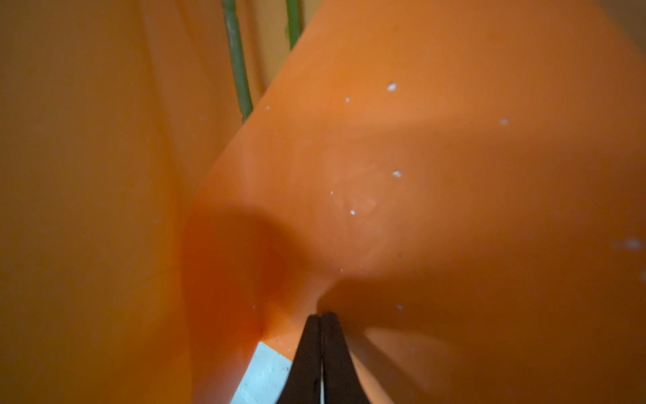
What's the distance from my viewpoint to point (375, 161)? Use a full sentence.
Point (375, 161) sits 7.4 centimeters from the camera.

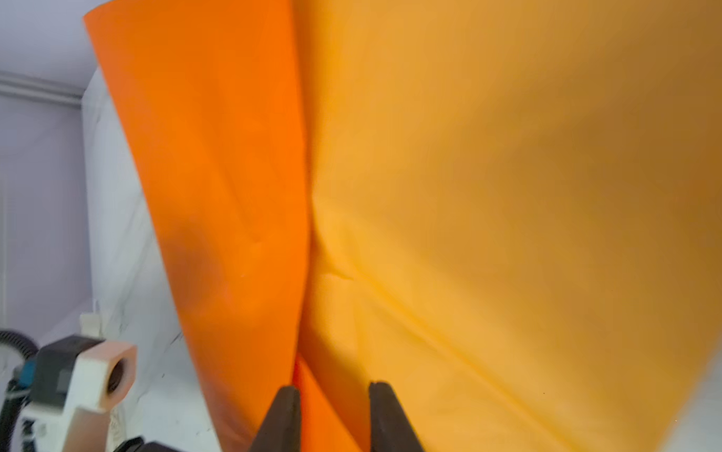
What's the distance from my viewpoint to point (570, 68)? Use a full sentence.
Point (570, 68) sits 14.0 centimeters from the camera.

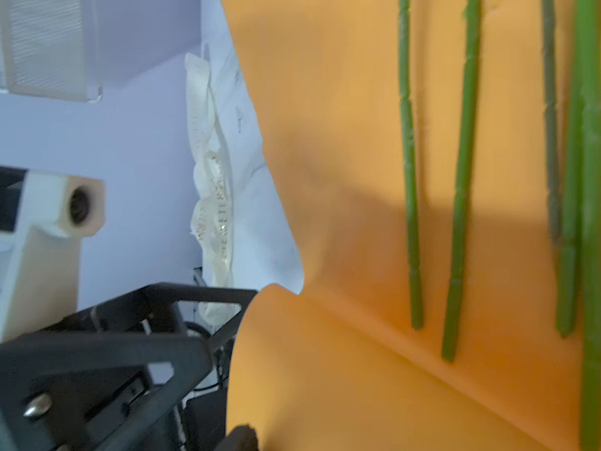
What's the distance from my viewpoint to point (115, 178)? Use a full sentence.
Point (115, 178) sits 58.0 centimeters from the camera.

